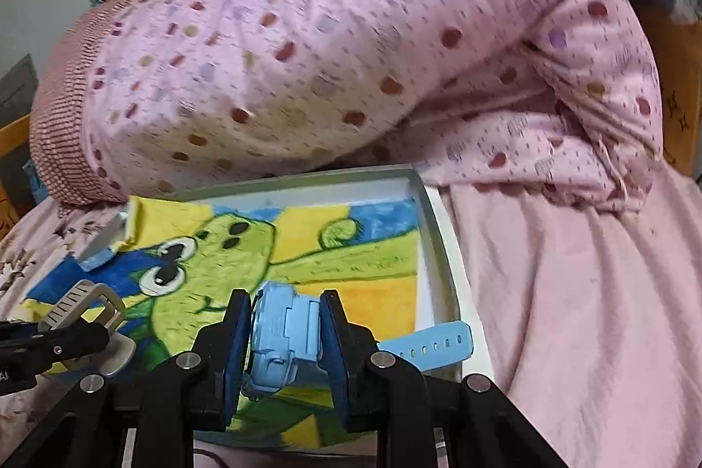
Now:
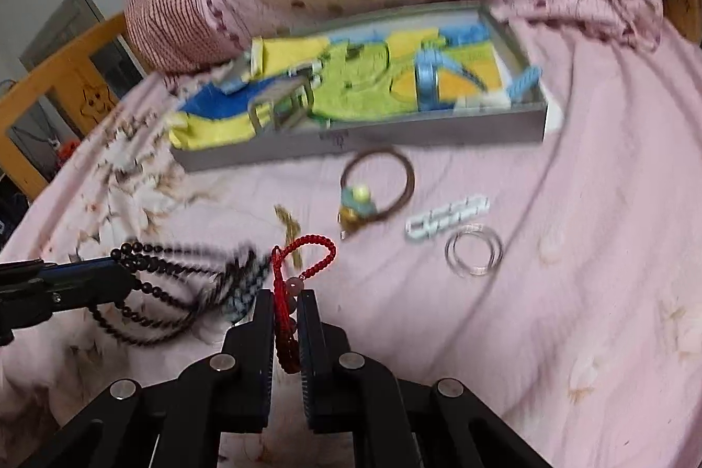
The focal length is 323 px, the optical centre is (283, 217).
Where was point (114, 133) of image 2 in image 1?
[2, 266]
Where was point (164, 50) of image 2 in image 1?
[54, 178]
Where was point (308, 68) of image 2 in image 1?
[180, 248]
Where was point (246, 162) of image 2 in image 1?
hidden
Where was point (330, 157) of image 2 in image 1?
hidden
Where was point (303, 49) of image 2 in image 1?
[182, 217]
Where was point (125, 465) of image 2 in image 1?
on the gripper
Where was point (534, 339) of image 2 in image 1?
out of view
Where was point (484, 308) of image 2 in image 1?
out of view
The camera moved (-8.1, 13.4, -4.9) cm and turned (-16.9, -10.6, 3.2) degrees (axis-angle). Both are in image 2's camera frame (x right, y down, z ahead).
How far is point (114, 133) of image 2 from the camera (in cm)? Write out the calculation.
Match in image 1: (2, 266)
Lens distortion: too large to triangulate
Depth ≈ 52.2 cm
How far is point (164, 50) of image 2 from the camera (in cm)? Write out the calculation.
Match in image 1: (54, 178)
Lens distortion: too large to triangulate
Depth ≈ 51.4 cm
